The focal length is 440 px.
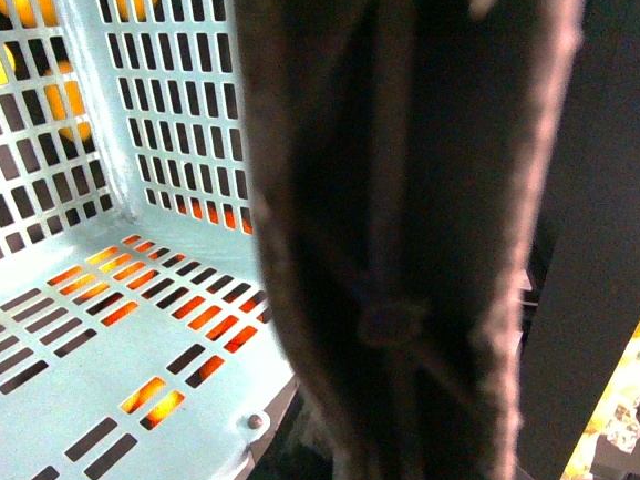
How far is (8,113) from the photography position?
0.872ft

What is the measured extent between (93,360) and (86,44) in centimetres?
19.9

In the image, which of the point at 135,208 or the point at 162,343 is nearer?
the point at 162,343

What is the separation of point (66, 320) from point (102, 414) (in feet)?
0.26

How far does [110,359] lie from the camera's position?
0.770ft

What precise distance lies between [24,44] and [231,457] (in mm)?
265

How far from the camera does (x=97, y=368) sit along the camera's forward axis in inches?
9.05

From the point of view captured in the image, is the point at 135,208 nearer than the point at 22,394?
No

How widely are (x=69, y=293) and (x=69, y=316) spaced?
2.2 cm

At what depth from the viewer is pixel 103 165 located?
322 mm

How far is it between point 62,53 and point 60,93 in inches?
0.98

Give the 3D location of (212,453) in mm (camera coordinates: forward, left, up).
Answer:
(190, 47, -94)

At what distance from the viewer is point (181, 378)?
22.4cm

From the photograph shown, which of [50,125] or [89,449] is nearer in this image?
[89,449]

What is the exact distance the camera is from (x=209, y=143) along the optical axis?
289mm

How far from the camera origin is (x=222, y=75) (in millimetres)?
263

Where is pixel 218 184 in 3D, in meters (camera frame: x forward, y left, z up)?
(0.302, 0.069, 0.038)

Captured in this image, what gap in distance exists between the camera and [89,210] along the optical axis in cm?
32.9

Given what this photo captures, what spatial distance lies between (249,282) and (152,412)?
4.00 inches

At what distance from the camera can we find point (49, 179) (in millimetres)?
295

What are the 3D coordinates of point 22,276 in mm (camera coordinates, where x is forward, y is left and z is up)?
(288, 197, -24)
